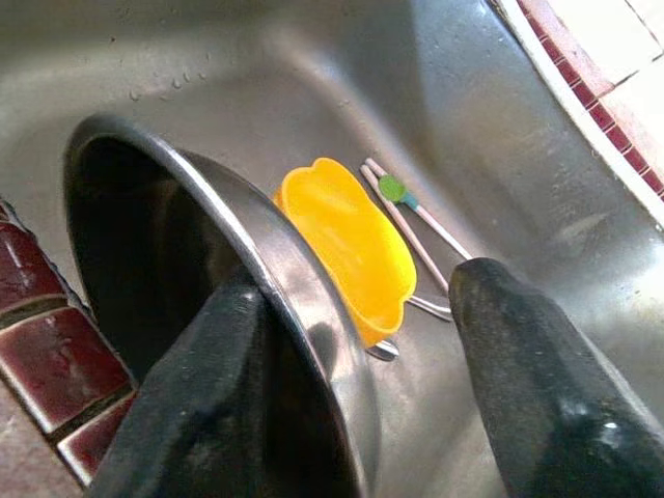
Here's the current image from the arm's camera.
In this image, the depth of the spot at column 173, row 36 is roughly 0.28 m.
Seen from the camera, of the spot at column 296, row 151 and the yellow cup at column 354, row 244 the further one is the spot at column 296, row 151.
As far as I can tell, the spot at column 421, row 306 is 0.33 m from the camera.
The estimated depth of the spot at column 64, row 387 from the camera is 0.07 m.
